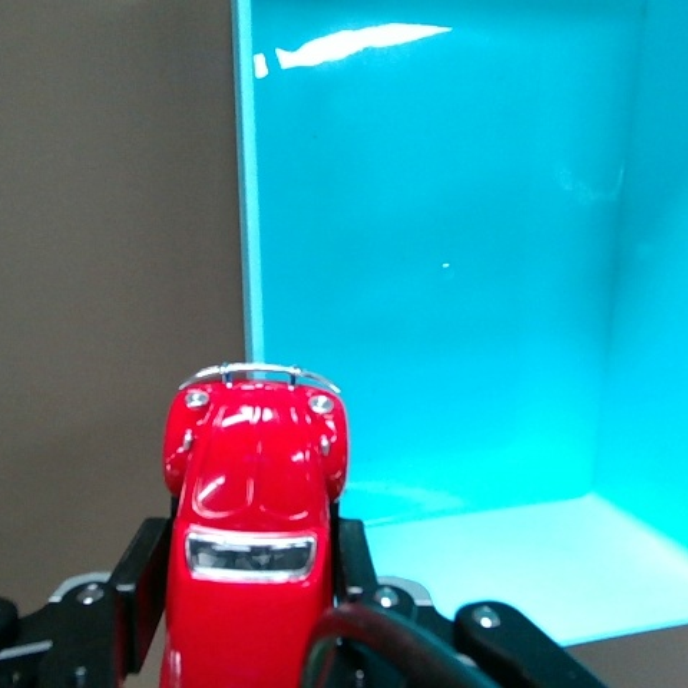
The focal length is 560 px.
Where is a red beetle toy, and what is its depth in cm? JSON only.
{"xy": [254, 445], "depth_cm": 13.0}
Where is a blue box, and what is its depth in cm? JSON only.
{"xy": [493, 201], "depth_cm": 30.4}
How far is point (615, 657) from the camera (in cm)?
39.6
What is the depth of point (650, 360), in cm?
31.1
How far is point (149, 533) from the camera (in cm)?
14.6
